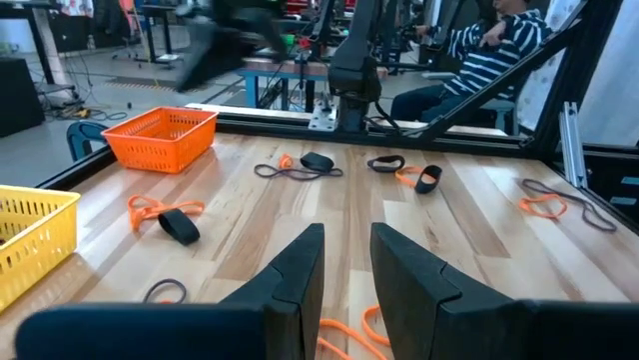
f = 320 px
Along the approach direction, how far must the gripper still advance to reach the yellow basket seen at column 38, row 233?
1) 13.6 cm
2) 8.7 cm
1) 13.6 cm

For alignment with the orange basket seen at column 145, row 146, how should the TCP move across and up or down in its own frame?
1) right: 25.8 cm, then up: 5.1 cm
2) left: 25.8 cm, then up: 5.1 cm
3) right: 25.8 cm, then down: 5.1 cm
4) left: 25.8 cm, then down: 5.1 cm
4) left: 25.8 cm, then down: 5.1 cm

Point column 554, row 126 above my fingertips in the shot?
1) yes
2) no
1) yes

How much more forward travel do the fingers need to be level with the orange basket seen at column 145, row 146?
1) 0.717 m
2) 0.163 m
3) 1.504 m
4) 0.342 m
4) 0.342 m

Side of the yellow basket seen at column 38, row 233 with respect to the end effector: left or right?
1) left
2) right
1) left

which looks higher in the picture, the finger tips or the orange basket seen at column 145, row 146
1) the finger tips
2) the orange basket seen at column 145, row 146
2) the orange basket seen at column 145, row 146

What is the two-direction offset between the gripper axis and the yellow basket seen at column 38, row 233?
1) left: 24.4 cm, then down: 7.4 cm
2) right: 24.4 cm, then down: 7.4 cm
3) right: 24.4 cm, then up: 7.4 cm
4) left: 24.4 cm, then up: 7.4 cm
1) left: 24.4 cm, then down: 7.4 cm

